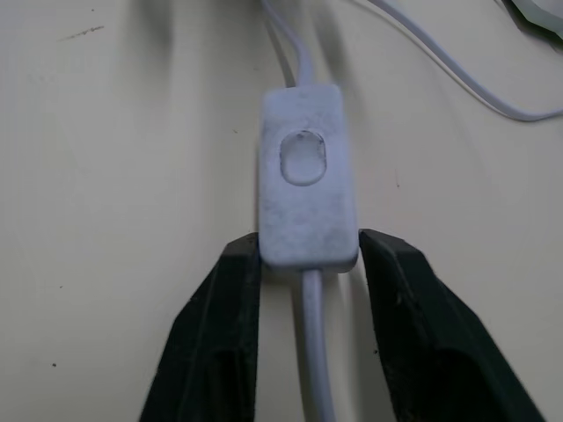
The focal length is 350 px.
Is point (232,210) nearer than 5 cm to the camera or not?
no

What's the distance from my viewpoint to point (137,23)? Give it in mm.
Estimated at 146 mm.

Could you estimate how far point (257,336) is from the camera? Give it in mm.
I'd say 76 mm.

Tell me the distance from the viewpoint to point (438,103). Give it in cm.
The depth is 16.9 cm.

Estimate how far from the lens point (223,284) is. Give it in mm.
The camera is 72 mm from point (223,284).

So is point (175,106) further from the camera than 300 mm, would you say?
no

